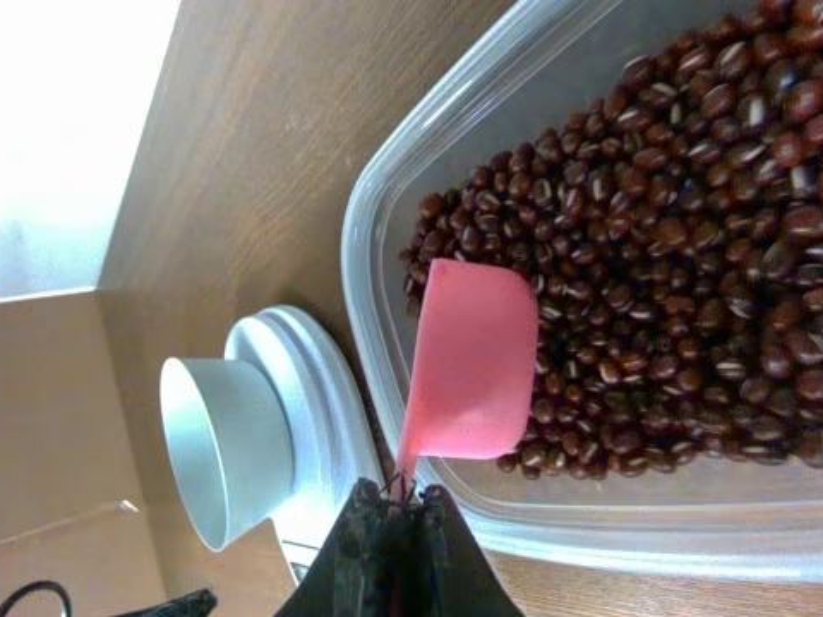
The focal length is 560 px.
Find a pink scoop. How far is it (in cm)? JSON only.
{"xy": [468, 408], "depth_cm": 10.7}
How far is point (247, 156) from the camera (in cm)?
41.9
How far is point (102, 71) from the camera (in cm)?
53.5
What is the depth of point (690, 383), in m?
0.125
